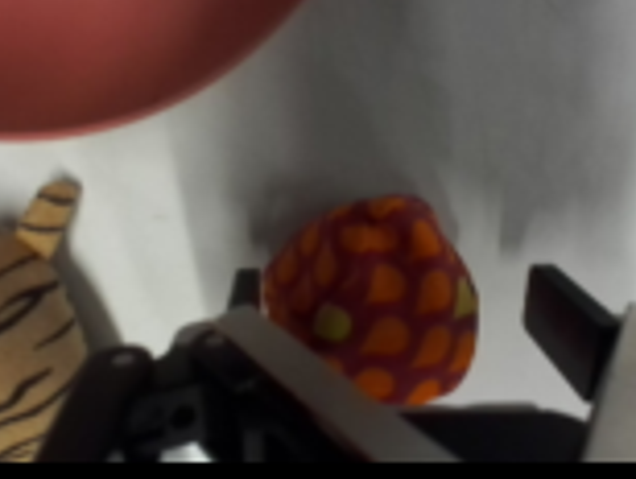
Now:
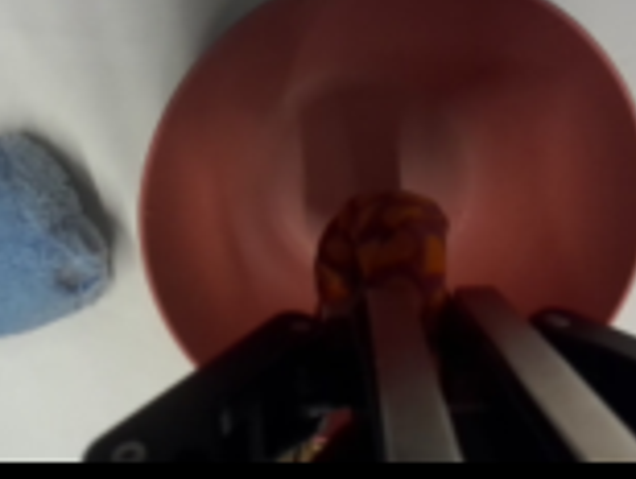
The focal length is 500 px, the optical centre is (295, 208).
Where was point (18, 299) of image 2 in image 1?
out of view
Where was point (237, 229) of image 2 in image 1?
out of view
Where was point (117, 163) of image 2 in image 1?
out of view
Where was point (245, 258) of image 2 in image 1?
out of view
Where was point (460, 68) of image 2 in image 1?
out of view
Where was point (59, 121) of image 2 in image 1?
out of view
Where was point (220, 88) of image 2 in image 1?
out of view
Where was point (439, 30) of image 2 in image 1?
out of view
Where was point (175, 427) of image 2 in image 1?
on the gripper
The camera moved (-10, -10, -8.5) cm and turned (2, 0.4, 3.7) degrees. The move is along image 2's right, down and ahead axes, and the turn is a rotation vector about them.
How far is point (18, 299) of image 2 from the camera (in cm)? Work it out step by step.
Match in image 1: out of view, so can't triangulate
Depth by eye ≈ 19.1 cm
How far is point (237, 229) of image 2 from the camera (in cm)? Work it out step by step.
Match in image 1: out of view, so can't triangulate
Depth by eye ≈ 21.4 cm
